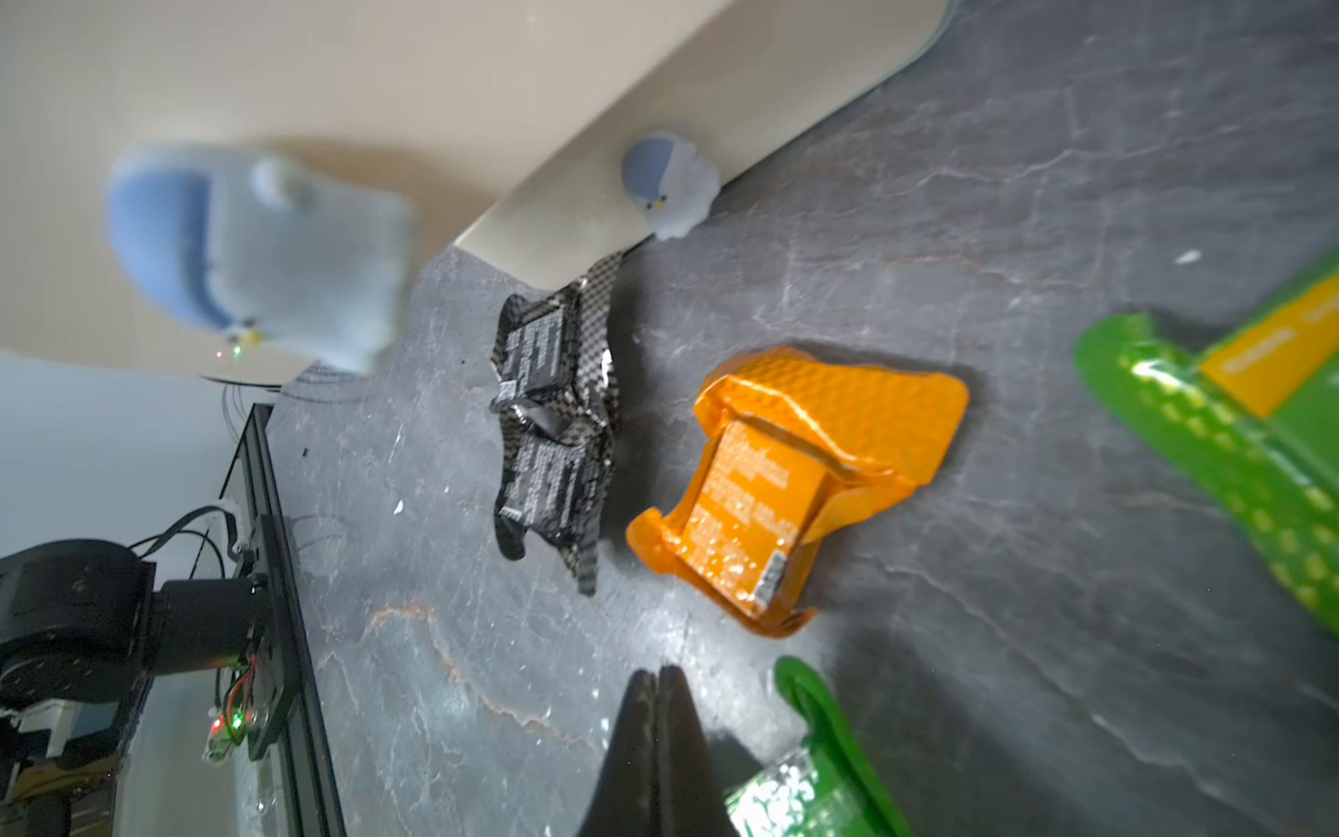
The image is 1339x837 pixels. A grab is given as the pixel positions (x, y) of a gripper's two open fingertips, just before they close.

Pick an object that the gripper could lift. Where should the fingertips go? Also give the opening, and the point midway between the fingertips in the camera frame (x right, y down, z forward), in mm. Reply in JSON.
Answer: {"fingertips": [[741, 649], [824, 324]], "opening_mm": 90, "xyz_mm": [37, 18, 134]}

